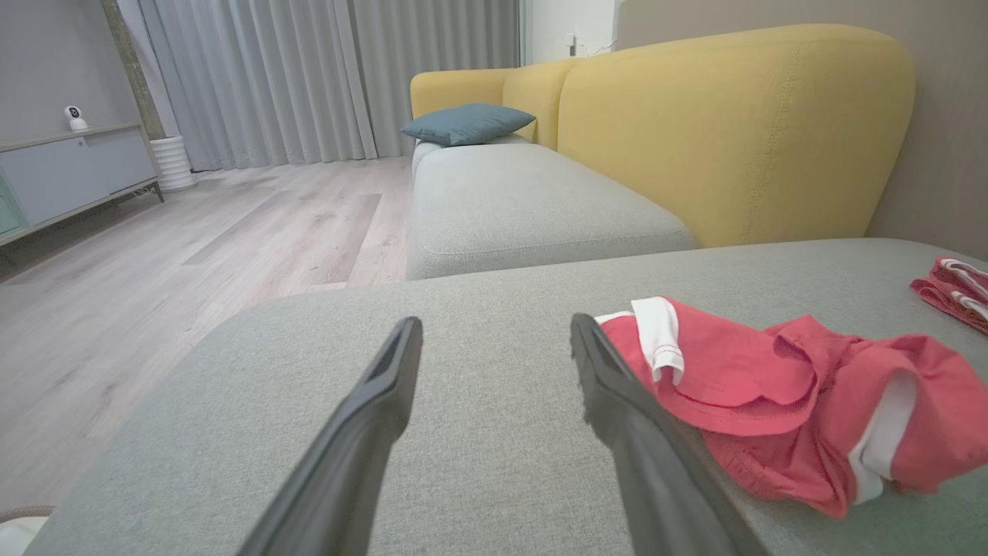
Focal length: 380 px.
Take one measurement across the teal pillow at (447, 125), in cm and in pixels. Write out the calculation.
Physical size ≈ 66.1 cm
Edge pixels: (400, 130), (536, 118)
Apparent size = sqrt((536 - 400)^2 + (130 - 118)^2) = 137 px
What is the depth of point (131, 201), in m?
2.490
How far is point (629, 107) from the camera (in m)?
1.010
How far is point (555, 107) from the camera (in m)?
1.624
